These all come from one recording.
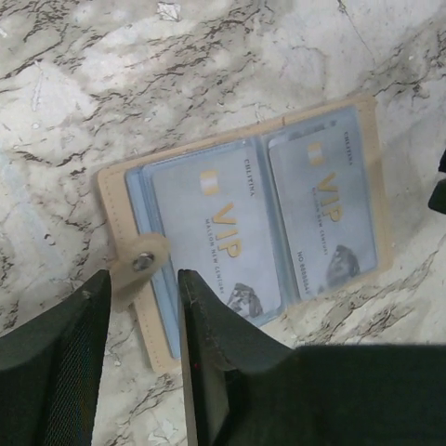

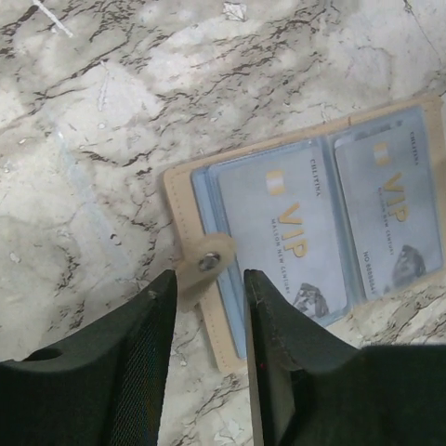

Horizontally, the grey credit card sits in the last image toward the right.
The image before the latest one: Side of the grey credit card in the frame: right.
